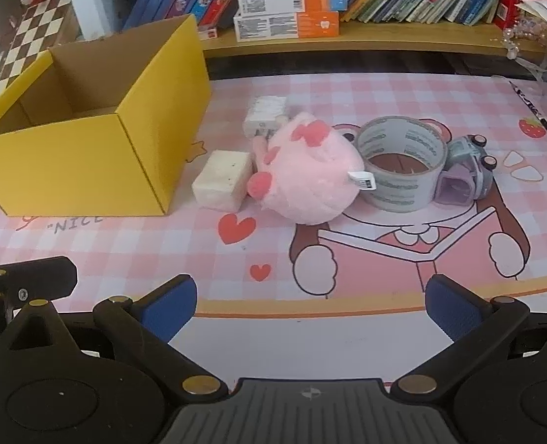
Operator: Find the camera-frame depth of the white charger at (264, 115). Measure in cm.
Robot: 37.7 centimeters
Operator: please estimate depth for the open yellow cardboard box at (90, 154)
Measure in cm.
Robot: 28.2 centimeters
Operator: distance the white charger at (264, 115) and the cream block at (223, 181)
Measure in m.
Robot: 0.101 meters
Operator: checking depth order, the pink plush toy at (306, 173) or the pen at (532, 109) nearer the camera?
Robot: the pink plush toy
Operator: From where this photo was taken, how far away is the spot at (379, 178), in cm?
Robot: 28.5 centimeters
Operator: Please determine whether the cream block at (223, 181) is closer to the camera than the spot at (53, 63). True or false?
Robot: true
